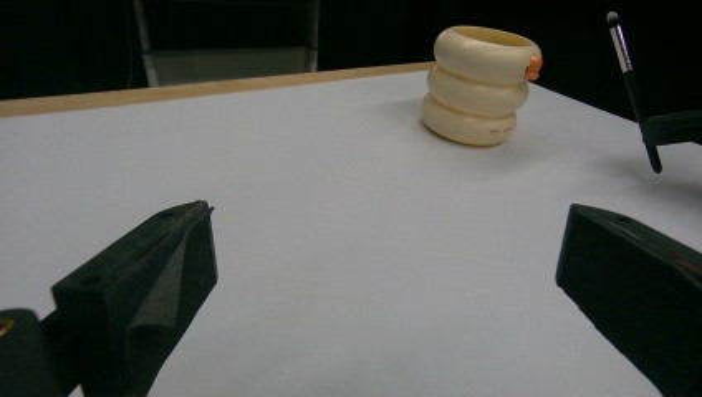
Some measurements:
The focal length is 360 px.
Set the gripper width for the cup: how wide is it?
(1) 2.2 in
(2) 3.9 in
(2)
